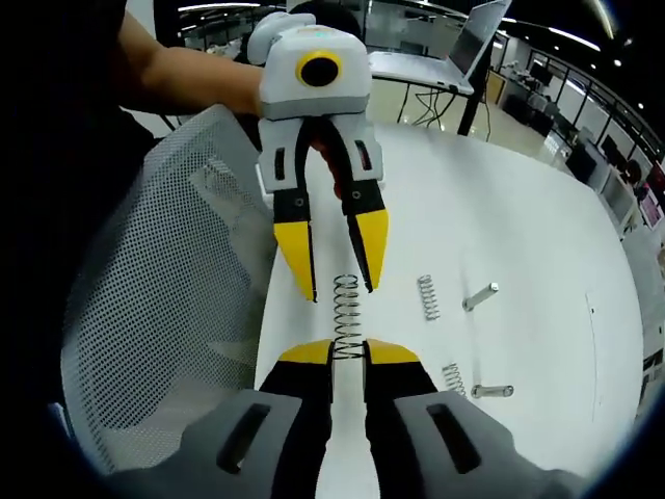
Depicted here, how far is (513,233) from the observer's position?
0.959 feet

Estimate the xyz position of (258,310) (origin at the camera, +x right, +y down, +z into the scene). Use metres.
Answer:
(-0.115, 0.088, 0.282)

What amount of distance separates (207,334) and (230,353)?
1.65 inches

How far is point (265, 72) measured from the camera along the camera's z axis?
98 millimetres

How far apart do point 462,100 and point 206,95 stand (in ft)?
13.572

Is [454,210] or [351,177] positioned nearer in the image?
[351,177]

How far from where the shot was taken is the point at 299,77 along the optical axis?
10.0 cm

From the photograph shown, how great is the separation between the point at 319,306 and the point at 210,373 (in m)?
0.148

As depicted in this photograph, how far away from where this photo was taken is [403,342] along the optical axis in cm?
20.7

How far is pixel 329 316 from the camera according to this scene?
0.223 meters

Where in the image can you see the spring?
[348,311]

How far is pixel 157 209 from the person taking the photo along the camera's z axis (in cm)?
14.9

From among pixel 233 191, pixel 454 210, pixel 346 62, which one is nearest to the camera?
pixel 346 62

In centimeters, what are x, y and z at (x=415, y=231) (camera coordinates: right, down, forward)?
(10.0, -2.1, 28.7)

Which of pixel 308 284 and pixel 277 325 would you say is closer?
pixel 308 284

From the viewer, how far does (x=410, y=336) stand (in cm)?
21.0

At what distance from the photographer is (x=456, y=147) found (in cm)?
42.9

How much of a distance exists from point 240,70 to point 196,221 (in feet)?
0.593
